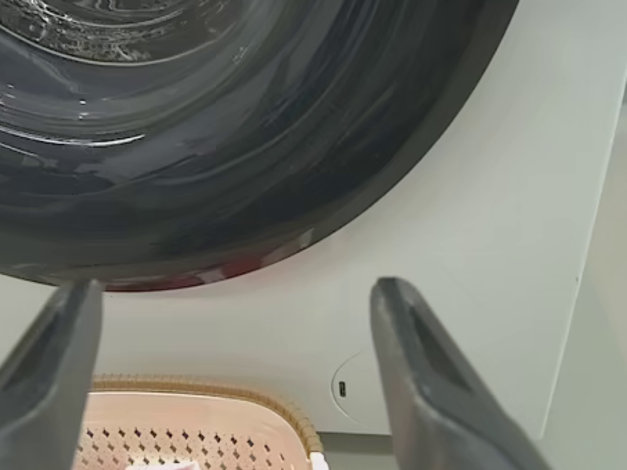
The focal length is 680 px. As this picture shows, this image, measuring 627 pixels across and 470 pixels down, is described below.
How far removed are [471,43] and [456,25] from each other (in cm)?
1.2

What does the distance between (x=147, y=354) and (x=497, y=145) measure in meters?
0.295

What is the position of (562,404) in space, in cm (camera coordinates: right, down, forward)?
(22.2, 15.3, 62.5)

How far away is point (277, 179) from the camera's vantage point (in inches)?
15.40

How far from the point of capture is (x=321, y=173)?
1.266 feet

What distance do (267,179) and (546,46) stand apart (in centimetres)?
16.0

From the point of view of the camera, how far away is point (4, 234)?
0.424 m

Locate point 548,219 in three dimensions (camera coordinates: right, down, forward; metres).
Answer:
(0.143, -0.009, 0.435)

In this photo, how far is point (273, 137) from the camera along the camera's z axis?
0.387 meters

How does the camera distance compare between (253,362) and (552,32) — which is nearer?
(552,32)

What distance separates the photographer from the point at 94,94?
416mm

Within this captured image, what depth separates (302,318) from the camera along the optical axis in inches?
19.29

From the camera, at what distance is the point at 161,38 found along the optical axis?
411 mm

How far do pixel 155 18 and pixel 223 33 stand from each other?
1.92 inches

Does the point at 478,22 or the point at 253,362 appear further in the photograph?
the point at 253,362

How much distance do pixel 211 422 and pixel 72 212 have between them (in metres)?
0.177

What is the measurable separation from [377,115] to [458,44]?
0.052 m

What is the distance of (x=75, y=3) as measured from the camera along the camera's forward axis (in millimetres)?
417

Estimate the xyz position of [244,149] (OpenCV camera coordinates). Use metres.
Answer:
(-0.040, -0.048, 0.392)

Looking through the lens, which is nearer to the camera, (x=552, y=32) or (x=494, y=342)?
(x=552, y=32)

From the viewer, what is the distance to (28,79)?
1.388ft
